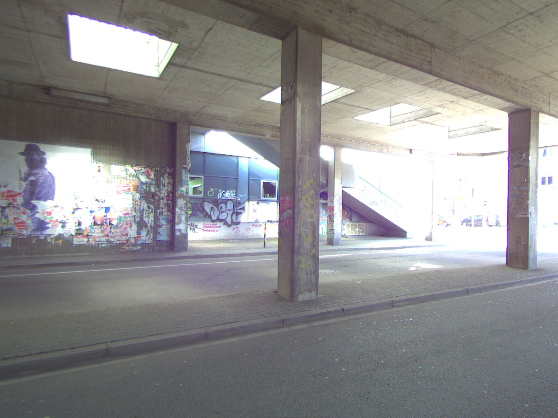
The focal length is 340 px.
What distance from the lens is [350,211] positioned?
21.1 metres

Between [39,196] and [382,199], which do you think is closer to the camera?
[39,196]

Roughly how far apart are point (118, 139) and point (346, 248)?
30.6ft

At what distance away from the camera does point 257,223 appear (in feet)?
59.1

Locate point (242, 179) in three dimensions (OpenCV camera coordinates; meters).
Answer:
(-1.86, -1.45, 17.64)

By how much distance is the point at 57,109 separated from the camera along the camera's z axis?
10.9 meters

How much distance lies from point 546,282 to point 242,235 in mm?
12920

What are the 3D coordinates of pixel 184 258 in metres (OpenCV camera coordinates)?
(-2.97, 1.49, 10.93)

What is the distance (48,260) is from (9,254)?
1.63m

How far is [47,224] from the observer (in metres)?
10.8

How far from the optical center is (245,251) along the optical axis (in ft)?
41.2

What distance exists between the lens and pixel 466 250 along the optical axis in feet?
43.3

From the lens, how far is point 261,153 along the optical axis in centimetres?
1637

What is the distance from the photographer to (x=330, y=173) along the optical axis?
52.4ft

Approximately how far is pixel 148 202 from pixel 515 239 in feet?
37.2

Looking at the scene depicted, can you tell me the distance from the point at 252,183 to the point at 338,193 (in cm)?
458

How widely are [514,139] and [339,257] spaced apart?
5.87 meters

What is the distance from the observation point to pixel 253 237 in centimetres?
1736

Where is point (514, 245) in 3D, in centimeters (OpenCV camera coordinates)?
(628, 93, 888)

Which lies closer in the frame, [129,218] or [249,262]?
[249,262]

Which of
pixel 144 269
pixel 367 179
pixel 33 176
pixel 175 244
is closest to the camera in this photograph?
pixel 144 269

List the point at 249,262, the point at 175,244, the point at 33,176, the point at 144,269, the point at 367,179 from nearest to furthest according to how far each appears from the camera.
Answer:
the point at 144,269 < the point at 249,262 < the point at 33,176 < the point at 175,244 < the point at 367,179
